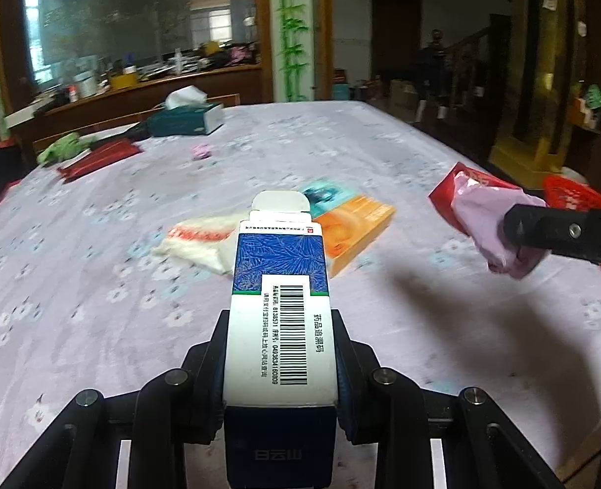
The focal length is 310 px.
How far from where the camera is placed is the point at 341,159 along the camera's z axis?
0.442 meters

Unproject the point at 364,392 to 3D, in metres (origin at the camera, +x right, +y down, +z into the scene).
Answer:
(0.018, 0.040, 0.074)

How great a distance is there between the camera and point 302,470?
7.5 centimetres

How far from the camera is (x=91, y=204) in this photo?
1.151 feet

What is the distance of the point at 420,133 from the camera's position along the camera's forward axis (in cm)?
56.3

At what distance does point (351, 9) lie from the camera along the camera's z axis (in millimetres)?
3600

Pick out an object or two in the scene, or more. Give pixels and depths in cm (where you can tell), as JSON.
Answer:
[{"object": "wrapper", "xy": [486, 220], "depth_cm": 12.9}, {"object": "basket", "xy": [576, 198]}, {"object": "orange box", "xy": [357, 229], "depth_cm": 25.7}]

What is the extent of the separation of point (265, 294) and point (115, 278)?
0.205 meters

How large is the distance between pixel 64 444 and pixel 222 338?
6.1 centimetres

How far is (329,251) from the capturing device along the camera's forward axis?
0.234 m

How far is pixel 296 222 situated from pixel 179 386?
7.9 centimetres

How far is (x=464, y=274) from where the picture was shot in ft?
0.790

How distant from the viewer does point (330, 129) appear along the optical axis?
567 millimetres

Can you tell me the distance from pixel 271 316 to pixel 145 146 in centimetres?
57.3

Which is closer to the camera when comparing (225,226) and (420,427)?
(420,427)

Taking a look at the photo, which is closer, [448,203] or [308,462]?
[308,462]

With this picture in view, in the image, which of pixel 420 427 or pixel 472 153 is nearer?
pixel 420 427

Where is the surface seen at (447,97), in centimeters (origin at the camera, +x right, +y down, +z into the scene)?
(165.5, -160.5, 281.2)
